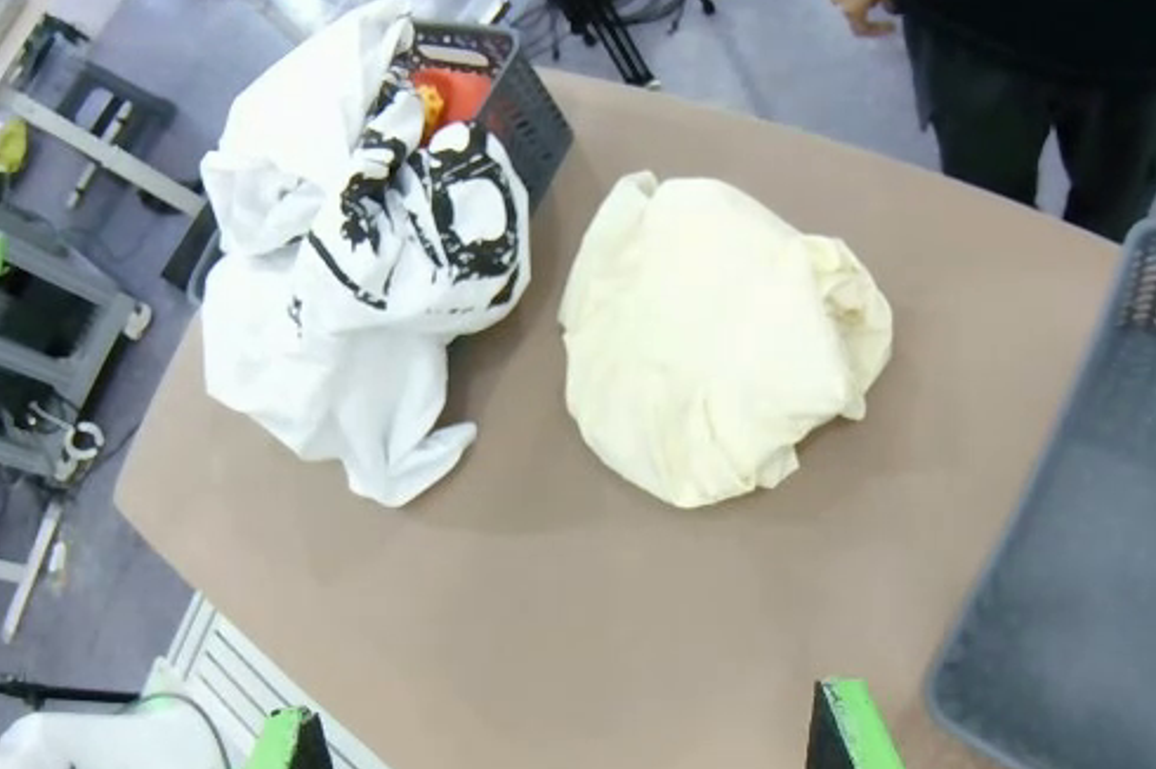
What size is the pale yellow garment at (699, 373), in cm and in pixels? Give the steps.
Physical span ≈ 20.5 cm
Opposite edges: (642, 486), (778, 219)
Span in pixels = √((778 - 642)² + (486 - 219)²) = 300 px
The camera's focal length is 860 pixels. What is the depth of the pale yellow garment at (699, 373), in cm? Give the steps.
Distance = focal length · physical span / span in pixels = 860 · 20.5 / 300 = 58.8 cm
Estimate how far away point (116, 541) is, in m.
2.114
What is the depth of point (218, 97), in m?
2.427
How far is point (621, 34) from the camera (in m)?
1.569
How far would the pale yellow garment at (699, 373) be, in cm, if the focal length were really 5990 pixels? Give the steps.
Distance = focal length · physical span / span in pixels = 5990 · 20.5 / 300 = 409.3 cm
